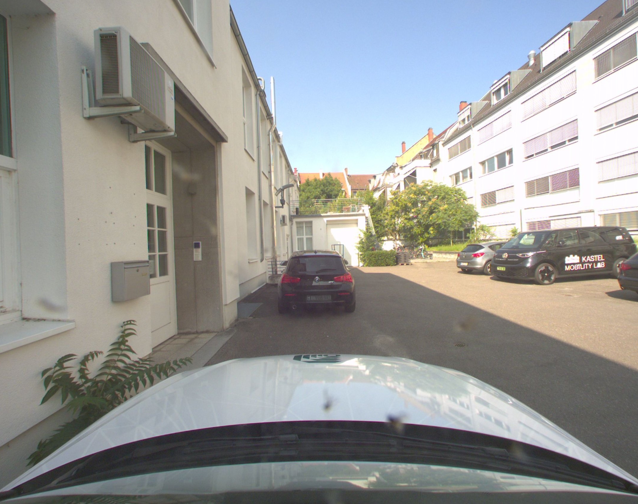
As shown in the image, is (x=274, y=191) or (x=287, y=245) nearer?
(x=274, y=191)

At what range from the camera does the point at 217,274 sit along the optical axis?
5223 millimetres

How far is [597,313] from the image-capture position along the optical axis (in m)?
5.93

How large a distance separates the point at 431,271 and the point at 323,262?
35.9 feet

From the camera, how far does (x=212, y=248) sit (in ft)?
17.0

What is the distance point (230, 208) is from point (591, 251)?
11.7 meters

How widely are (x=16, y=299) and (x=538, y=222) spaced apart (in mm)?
27190

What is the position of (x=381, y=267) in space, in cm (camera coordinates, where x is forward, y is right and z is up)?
(1881, 399, -99)

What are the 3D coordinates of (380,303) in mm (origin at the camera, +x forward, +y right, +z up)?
(7428, 1544, -1303)

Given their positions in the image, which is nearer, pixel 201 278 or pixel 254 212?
pixel 201 278

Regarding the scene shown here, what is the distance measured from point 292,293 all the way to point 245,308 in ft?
5.93

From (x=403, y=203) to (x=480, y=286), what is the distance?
19.5 m

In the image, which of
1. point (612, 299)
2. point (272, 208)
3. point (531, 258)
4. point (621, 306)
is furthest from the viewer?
point (272, 208)

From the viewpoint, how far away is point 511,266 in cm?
1038

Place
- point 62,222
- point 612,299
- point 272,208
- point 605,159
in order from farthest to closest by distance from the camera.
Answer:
point 605,159 > point 272,208 > point 612,299 > point 62,222

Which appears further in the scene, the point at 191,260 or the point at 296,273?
the point at 296,273

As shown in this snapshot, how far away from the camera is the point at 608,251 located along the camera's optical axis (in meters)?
10.2

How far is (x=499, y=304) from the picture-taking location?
7.02 metres

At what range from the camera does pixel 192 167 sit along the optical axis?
202 inches

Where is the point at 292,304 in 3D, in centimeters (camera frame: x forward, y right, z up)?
(604, -56, -108)

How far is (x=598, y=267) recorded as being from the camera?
10187 millimetres

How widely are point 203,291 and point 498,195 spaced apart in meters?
27.8

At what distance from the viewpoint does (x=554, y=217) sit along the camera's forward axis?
20.4 meters
